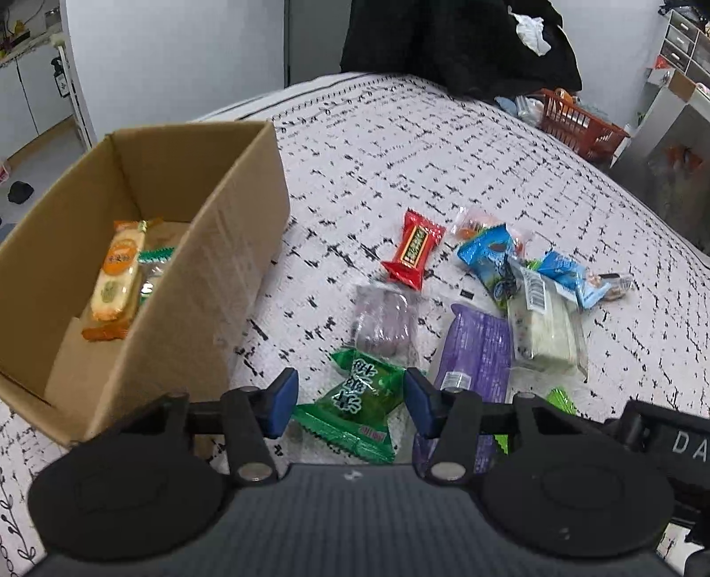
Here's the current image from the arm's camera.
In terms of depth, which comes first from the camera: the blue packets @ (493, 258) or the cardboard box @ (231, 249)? The cardboard box
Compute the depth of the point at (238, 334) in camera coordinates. Around 17.3 centimetres
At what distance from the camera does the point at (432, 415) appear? Around 9.4 centimetres
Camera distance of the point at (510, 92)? Around 45.6 centimetres
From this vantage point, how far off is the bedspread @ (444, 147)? Around 33.8 centimetres
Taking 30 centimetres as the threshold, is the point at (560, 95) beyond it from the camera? Yes
